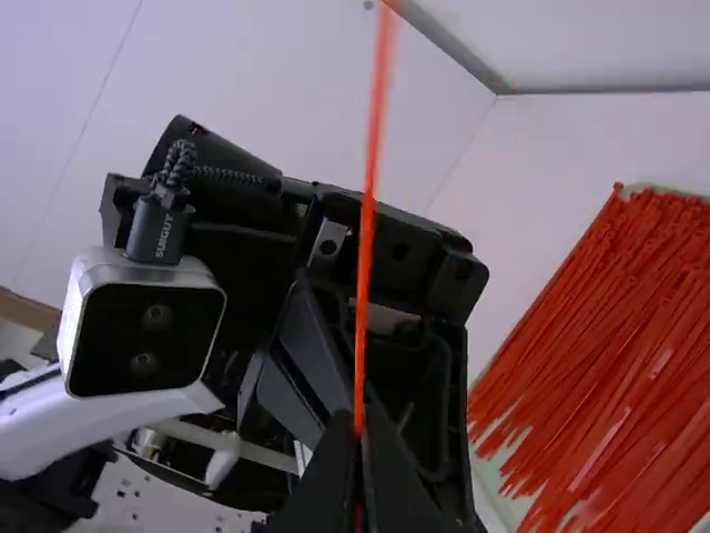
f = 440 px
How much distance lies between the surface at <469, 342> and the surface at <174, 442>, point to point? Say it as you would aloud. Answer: one hundred seventy-one centimetres
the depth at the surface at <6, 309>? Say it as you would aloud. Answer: two hundred thirty centimetres
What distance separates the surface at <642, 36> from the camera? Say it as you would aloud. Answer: forty-nine centimetres
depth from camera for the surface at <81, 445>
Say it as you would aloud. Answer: thirty centimetres
